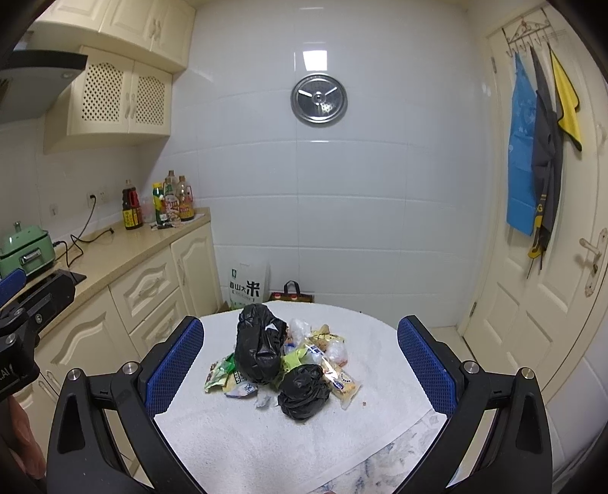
1. How long would a straight line from pixel 423,425 to pixel 442,169 be, in centimeters? Return JSON.
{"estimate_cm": 122.6}
2. If I drew a straight line from pixel 169,310 to pixel 108,276, how long would it be, in centimeters? Return JSON.
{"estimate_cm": 40.9}
3. How much distance separates the camera from pixel 442,169, in centimeters? Return JSON.
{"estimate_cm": 105.3}
4. Depth-wise, pixel 108,276 or pixel 325,334: which comes first? Return JSON.
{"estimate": "pixel 325,334"}
5. What depth does the camera see pixel 341,216 at, in centimeters? Return JSON.
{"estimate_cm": 121.9}
6. Please report the distance between the lens and pixel 364,246. Use centimeters. Return JSON.
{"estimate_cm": 126.3}
